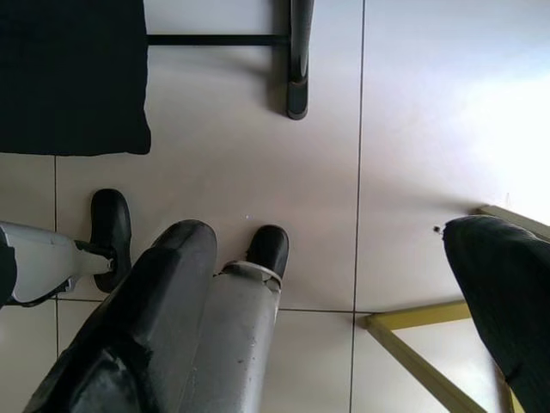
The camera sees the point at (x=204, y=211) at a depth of 26.1 inches.
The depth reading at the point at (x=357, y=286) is 26.2 inches.
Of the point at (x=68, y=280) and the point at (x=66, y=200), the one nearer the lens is the point at (x=68, y=280).
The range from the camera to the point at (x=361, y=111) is 24.8 inches.
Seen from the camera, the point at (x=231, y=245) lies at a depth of 26.3 inches.
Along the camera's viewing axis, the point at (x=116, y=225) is 24.9 inches out.
